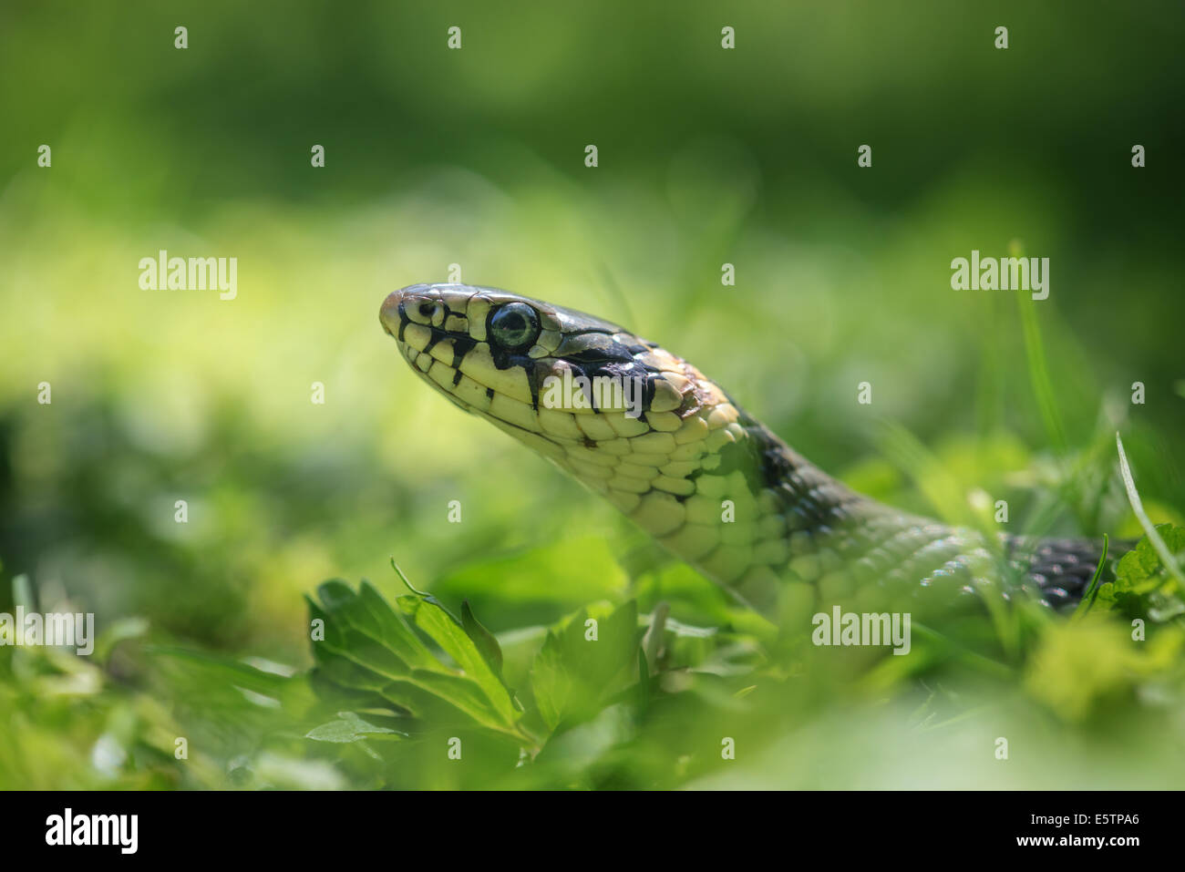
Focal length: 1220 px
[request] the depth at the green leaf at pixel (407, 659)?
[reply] 9.8 cm
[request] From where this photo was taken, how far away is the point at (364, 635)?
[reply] 10.0 cm
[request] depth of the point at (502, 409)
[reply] 11.9 cm
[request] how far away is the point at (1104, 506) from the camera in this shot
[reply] 12.2 cm
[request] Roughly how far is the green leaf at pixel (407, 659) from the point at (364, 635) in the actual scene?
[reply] 0.4 cm
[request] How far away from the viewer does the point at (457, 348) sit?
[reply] 12.0 cm
